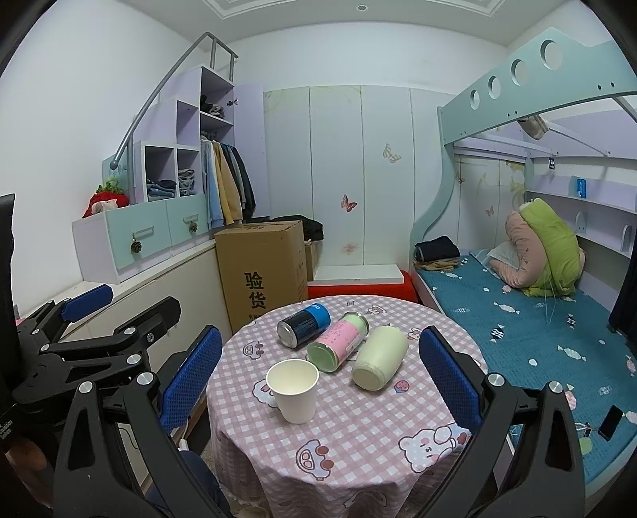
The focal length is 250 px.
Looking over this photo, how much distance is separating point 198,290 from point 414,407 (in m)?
1.11

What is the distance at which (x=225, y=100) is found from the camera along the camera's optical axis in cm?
157.8

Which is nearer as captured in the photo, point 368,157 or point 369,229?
point 368,157

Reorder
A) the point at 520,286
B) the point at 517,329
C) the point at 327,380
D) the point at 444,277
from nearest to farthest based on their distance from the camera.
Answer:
the point at 327,380, the point at 517,329, the point at 520,286, the point at 444,277

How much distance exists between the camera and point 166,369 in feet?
0.26

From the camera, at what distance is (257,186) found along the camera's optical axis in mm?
1783

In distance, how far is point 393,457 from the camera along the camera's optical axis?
9.17 inches

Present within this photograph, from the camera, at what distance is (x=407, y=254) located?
1883 mm

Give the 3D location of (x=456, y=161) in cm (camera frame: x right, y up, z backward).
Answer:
(108.3, 76.3, -160.1)

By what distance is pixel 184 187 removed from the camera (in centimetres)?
121.4

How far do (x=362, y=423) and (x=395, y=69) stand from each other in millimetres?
2169

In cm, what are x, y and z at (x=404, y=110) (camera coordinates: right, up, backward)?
(66.1, 113.2, -155.4)

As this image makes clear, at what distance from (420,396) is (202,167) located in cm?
151.0

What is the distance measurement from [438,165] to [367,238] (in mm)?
819

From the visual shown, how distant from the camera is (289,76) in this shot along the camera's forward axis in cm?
156.6

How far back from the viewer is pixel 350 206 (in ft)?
6.00
